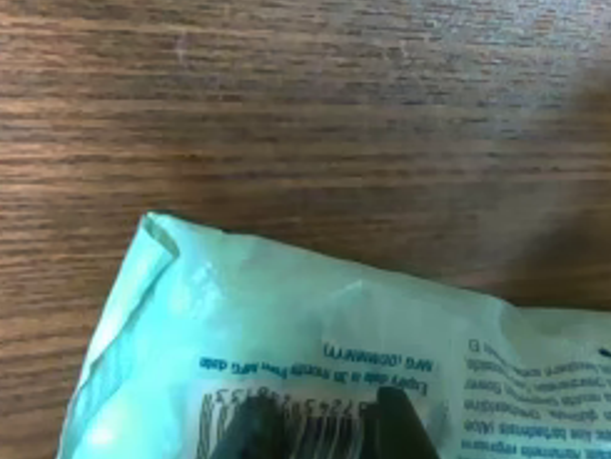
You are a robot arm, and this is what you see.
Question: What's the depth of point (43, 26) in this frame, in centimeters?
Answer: 8.1 centimeters

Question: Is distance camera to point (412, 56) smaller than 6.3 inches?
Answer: yep

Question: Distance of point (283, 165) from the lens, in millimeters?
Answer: 100 millimeters

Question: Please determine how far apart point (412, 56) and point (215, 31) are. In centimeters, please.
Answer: 2.7 centimeters

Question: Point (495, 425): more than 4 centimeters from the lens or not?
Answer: yep

